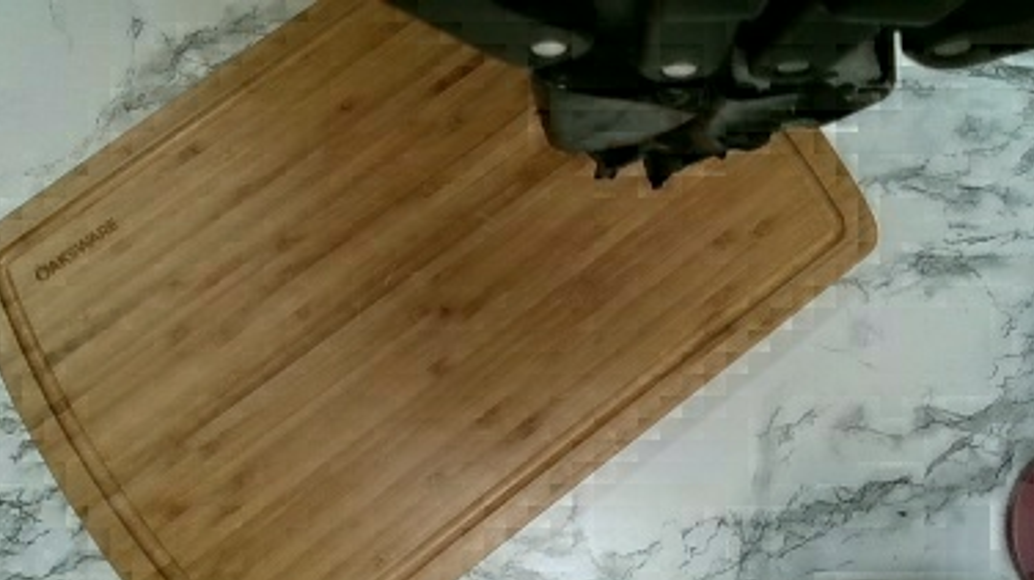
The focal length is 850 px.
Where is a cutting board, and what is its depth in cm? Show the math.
Position in the image: (413, 358)
Edge pixels: (237, 56), (572, 486)
Size in the image = sqrt((572 - 237)^2 + (486 - 56)^2) = 545 px
True size ≈ 29.4 cm
Distance from the camera = focal length * true size / size in the image = 850 * 29.4 / 545 = 45.9 cm
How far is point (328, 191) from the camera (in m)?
0.45
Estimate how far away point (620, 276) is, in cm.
43.7
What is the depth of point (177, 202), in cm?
45.3
